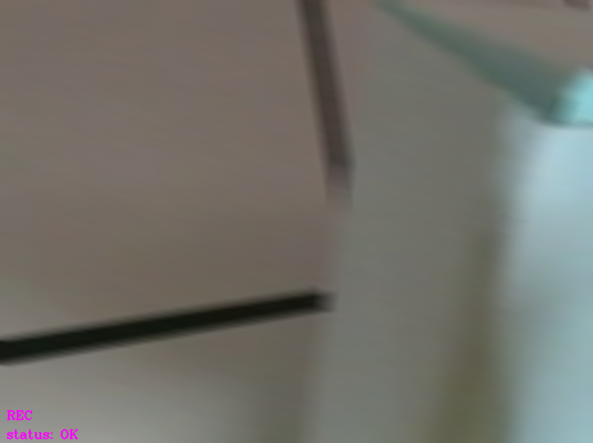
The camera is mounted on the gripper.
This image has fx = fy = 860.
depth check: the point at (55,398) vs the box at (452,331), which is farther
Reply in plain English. Between the point at (55,398) and the box at (452,331), the one lying at greater depth is the point at (55,398).
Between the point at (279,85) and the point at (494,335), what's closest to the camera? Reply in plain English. Out of the point at (279,85) and the point at (494,335), closest to the camera is the point at (494,335).
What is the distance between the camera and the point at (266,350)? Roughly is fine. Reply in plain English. Along the camera's viewing axis, the point at (266,350) is 172 millimetres out.
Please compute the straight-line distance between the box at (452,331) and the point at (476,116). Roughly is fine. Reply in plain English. The direct distance between the box at (452,331) and the point at (476,116) works out to 23 millimetres.
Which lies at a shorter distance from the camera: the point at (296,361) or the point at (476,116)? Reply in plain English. Of the point at (296,361) and the point at (476,116), the shallower in depth is the point at (476,116).
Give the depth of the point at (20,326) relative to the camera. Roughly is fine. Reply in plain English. The point at (20,326) appears at a camera distance of 147 millimetres.
